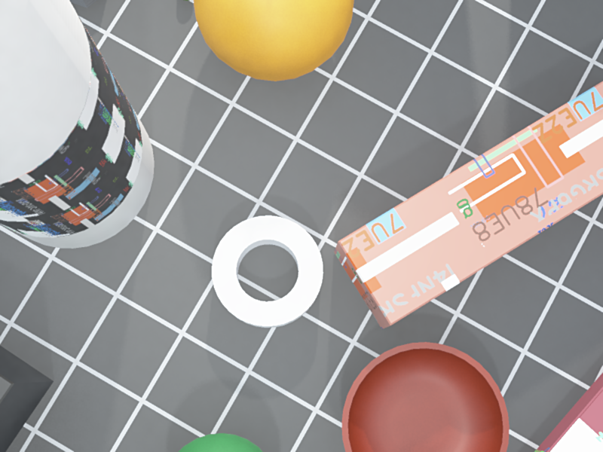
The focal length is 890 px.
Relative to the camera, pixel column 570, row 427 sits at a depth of 0.440 metres.
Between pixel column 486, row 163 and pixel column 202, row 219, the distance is 0.150 metres.
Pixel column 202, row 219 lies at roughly 0.473 metres from the camera.
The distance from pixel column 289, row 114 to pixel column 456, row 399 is 0.174 metres.
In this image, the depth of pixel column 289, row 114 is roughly 0.482 metres.
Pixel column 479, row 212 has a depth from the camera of 0.434 metres.
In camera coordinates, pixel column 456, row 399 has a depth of 0.455 metres.
